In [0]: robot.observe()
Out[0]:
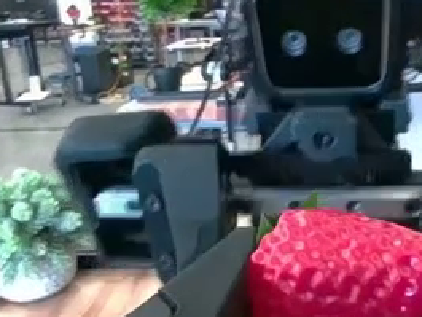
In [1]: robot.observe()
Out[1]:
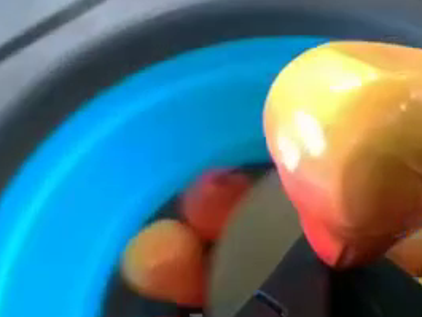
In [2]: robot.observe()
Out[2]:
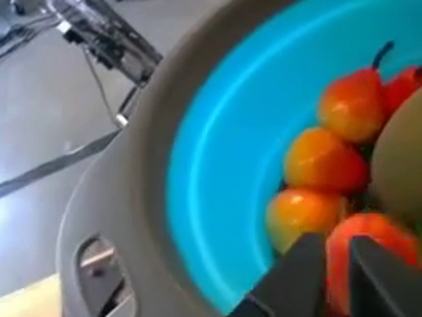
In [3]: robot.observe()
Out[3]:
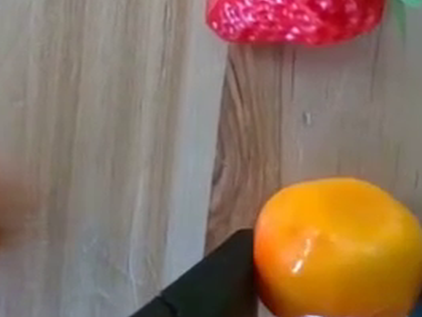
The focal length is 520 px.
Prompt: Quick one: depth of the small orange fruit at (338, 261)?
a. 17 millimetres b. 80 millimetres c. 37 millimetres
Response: b

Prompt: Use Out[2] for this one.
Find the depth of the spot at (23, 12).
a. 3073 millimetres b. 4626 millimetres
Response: a

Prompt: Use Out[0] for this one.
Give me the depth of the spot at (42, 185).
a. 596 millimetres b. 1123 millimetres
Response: a

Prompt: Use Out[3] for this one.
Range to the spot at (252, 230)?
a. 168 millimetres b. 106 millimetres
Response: b

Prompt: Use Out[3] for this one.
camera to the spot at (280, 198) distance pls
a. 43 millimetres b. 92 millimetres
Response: b

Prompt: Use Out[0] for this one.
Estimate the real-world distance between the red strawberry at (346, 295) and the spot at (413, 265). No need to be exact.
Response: 12 millimetres

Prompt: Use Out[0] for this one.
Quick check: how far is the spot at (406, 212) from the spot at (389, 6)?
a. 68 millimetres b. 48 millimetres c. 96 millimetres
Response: a

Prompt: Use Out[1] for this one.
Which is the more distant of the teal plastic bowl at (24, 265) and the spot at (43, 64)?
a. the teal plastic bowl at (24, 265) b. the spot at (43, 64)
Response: b

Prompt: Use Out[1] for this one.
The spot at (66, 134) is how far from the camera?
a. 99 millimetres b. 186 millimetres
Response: b

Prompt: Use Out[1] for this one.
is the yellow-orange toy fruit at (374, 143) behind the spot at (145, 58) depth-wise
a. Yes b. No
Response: b

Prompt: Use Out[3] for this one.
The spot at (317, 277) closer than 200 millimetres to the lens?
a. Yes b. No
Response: a

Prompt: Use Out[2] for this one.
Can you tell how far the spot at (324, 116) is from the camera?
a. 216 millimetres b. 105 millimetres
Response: a

